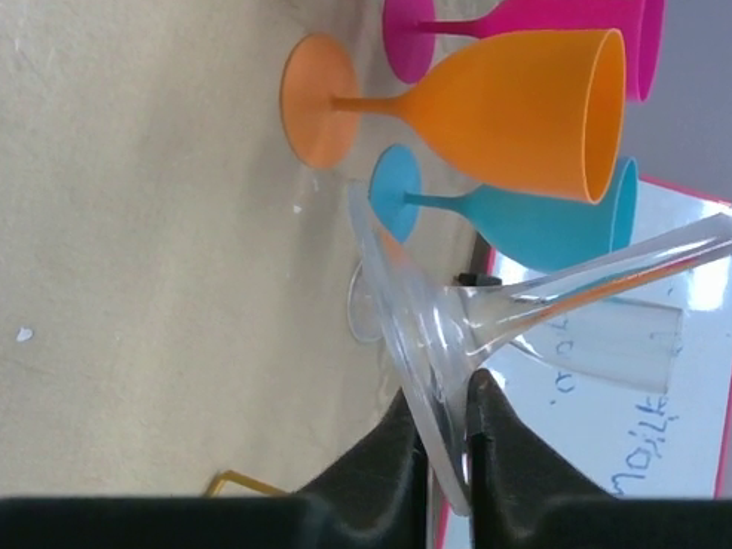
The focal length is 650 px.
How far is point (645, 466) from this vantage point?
2.000 ft

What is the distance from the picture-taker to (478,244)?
0.62 metres

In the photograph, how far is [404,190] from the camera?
0.48m

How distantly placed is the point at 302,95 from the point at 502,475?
315 mm

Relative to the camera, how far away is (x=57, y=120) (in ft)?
0.83

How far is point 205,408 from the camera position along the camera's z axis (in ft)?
1.11

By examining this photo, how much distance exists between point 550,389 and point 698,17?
53.4 centimetres

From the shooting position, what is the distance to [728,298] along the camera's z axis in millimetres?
642

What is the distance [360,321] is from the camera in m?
0.46

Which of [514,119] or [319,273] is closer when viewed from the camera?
[514,119]

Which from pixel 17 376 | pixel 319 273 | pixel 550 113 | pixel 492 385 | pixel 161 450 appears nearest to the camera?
pixel 492 385

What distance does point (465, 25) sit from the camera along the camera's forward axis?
43.7 centimetres

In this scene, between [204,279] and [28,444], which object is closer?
[28,444]

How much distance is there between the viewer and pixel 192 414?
33.3 centimetres

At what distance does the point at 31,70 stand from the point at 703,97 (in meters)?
0.75

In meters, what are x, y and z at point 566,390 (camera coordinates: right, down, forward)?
(0.194, 0.113, 0.602)

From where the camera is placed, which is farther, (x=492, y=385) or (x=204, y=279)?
(x=204, y=279)

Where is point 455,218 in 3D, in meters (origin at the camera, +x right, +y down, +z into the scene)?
(0.080, -0.049, 0.573)

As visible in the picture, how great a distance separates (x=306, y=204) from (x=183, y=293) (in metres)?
0.10

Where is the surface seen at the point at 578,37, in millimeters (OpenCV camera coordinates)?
(94, -105, 280)

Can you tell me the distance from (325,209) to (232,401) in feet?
0.42

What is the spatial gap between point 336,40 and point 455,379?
0.31 m

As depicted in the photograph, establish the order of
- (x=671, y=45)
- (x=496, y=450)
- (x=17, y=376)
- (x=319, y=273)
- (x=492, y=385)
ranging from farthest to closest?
(x=671, y=45), (x=319, y=273), (x=17, y=376), (x=492, y=385), (x=496, y=450)
